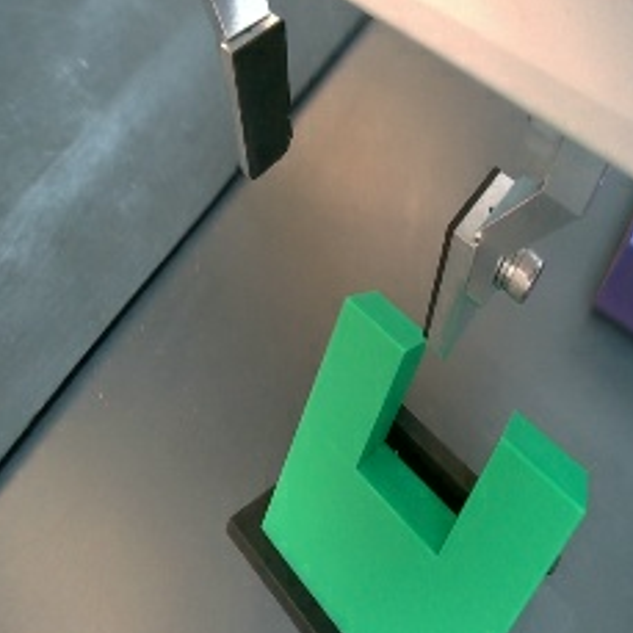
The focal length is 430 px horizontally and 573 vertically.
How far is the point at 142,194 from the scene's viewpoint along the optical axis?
0.985ft

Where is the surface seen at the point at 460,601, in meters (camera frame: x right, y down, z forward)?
(0.054, 0.080, 0.158)

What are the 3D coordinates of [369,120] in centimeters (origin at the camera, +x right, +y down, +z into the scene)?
(4.1, -11.4, 33.2)

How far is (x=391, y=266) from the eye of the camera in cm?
28.5

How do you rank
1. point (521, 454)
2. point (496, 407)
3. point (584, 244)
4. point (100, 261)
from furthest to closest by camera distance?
point (100, 261)
point (584, 244)
point (496, 407)
point (521, 454)

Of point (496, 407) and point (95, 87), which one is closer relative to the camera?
point (496, 407)

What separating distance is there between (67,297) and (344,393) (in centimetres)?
20.7

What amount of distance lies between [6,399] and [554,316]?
1.120 feet

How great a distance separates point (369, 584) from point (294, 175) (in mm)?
223

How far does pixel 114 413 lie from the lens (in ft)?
0.920

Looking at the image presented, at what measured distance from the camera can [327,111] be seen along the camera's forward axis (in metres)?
0.342

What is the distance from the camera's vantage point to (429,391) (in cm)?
25.2

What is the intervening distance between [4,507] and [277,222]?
0.223m

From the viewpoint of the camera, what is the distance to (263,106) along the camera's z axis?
0.145 metres

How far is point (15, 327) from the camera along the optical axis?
0.274 meters

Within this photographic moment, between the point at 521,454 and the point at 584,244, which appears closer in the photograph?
the point at 521,454

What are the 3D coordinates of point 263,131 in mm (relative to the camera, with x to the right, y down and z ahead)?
(-18, -48, 150)

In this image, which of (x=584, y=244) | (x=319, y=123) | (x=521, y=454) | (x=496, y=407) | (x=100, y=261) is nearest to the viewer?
(x=521, y=454)

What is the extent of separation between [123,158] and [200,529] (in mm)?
190

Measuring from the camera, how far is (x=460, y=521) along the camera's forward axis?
0.512ft

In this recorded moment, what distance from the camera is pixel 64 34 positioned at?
279 mm

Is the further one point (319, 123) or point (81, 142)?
point (319, 123)
